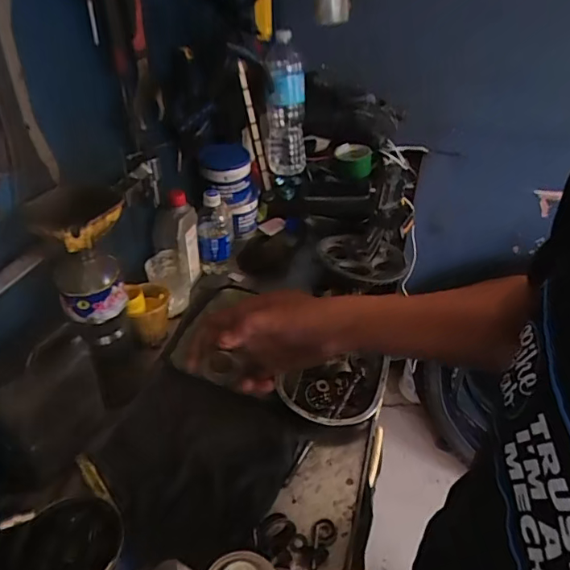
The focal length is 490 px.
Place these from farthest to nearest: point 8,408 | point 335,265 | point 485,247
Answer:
point 485,247, point 335,265, point 8,408

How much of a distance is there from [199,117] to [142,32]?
206 millimetres

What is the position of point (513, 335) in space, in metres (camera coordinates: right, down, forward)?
(0.228, 0.050, 0.491)

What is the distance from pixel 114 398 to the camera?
0.70 metres

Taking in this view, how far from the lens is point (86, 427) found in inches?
24.91

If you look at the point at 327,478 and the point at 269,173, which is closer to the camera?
the point at 327,478

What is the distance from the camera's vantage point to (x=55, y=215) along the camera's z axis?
1.799 feet

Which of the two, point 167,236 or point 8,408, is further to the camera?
point 167,236

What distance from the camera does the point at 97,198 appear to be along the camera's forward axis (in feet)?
1.90

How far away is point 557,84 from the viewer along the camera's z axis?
1315 mm

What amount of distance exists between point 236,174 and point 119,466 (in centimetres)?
56.6

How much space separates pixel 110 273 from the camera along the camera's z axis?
2.038 feet

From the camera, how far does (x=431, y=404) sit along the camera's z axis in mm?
1793

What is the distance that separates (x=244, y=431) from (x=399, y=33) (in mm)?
942

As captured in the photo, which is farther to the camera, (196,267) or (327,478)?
(196,267)

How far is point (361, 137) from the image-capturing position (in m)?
1.27

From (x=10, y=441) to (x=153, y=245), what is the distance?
380 millimetres

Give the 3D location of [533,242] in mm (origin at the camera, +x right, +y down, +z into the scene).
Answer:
(741, -126, 1467)

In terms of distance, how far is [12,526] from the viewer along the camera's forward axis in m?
0.55

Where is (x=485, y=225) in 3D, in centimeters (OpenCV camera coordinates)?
(59.2, -17.7, 145.5)

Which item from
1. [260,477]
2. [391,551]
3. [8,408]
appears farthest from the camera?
[391,551]

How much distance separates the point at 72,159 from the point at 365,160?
0.69 m

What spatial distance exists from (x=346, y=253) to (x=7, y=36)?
2.057 ft
